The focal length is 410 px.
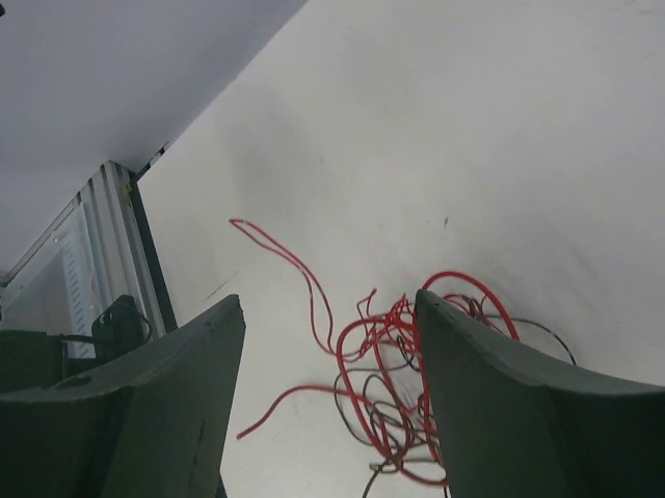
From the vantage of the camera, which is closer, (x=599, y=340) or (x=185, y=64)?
(x=599, y=340)

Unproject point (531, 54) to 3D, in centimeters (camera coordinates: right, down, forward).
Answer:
(13.9, -14.1, 28.2)

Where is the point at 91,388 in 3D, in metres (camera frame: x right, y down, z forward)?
(-0.041, 0.023, 0.069)

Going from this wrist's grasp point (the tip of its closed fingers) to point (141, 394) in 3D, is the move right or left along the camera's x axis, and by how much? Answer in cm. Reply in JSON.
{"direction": "left", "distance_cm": 3.2}

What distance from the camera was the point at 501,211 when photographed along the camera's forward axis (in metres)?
0.270

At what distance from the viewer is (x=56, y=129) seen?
1.610 feet

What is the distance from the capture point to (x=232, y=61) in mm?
517

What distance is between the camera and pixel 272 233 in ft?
1.209

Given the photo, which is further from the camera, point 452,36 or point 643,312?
point 452,36

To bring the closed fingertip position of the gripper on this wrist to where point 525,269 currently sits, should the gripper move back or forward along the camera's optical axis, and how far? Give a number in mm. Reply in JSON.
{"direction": "forward", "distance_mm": 105}

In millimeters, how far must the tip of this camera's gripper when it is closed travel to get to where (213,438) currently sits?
60

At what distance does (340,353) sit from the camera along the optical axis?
30.5 centimetres

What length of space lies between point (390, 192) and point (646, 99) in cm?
16.8

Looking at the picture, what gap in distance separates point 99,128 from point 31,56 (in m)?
0.105

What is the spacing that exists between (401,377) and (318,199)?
162mm

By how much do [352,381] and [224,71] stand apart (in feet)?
1.409

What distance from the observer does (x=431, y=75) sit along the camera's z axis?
0.321 meters

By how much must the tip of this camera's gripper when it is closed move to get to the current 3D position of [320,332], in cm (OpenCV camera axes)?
(-0.9, 4.4, 17.0)

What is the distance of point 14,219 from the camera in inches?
22.25

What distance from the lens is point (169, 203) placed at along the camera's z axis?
1.507 feet

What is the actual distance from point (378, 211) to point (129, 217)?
351mm

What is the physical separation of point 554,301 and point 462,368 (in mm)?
175

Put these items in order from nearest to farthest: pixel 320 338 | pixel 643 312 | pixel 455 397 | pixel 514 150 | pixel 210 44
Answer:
pixel 455 397 < pixel 643 312 < pixel 514 150 < pixel 320 338 < pixel 210 44

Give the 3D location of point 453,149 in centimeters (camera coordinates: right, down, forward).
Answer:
(8.8, -7.7, 29.7)

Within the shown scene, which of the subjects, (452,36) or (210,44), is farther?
(210,44)

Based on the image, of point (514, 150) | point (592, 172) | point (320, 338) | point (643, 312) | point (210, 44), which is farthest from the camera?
point (210, 44)

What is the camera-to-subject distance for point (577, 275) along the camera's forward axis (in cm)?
23.9
